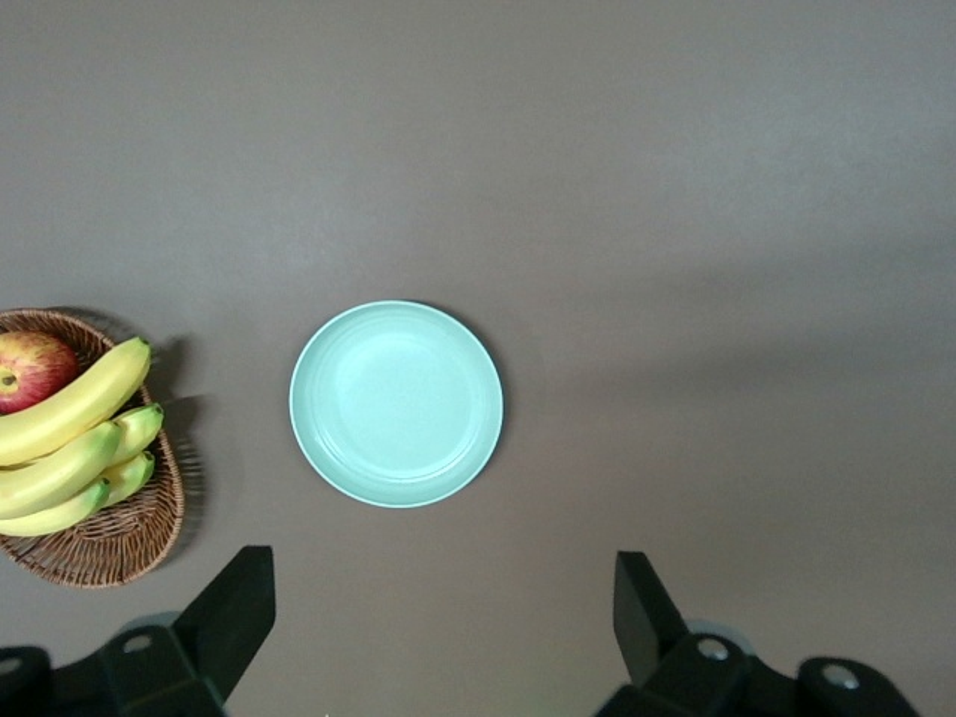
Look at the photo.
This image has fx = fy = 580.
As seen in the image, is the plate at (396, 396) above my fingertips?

Yes

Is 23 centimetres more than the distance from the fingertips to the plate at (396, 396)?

No

